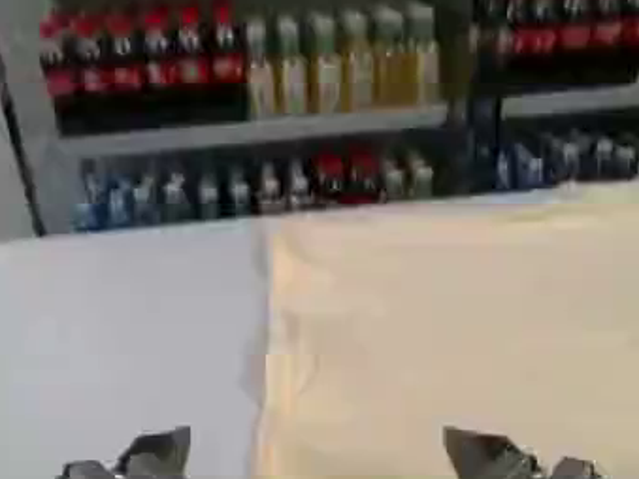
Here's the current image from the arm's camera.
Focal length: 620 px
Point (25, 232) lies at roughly 202.8 cm from the camera.
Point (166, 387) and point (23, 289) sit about 22.5 cm from each other.
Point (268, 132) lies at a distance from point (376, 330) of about 98.4 cm.
